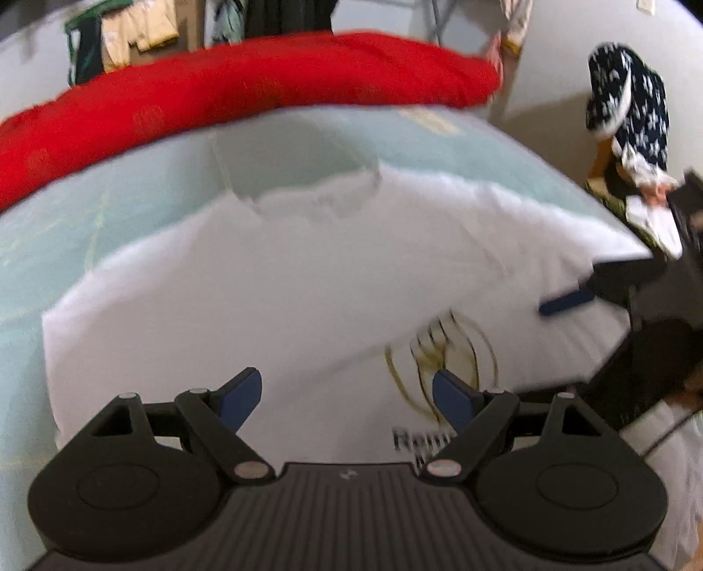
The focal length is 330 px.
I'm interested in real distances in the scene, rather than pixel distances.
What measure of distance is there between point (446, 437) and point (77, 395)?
0.742 feet

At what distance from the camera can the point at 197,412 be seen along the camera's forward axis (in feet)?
0.271

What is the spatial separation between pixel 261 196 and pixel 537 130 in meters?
1.674

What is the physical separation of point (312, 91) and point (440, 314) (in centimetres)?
47.5

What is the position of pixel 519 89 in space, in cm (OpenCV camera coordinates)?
(92.7, -112.3, 133.2)

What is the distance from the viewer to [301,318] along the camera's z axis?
0.208 meters

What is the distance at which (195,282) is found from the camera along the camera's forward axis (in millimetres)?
221

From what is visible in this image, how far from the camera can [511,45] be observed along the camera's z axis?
1.228 m

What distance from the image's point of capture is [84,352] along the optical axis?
0.558 feet

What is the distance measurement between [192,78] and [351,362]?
49.8 cm

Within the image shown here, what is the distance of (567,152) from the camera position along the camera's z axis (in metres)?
1.213

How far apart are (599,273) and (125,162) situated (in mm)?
578

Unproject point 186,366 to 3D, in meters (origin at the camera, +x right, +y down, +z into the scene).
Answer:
(-0.095, 0.041, 0.177)

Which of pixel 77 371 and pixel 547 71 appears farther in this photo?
pixel 547 71

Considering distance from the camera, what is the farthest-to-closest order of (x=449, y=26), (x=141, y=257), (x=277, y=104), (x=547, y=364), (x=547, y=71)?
(x=449, y=26), (x=547, y=71), (x=277, y=104), (x=141, y=257), (x=547, y=364)

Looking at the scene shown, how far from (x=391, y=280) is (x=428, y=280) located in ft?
0.096

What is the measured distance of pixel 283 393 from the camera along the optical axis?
0.568 feet

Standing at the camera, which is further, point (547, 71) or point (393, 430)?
point (547, 71)

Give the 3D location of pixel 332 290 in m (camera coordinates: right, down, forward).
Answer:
(-0.010, -0.005, 0.225)

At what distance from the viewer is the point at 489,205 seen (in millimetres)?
340

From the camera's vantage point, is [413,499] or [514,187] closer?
[413,499]

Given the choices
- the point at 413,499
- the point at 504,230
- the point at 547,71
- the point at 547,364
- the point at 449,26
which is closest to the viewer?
the point at 413,499

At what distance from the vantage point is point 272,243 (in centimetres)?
25.5
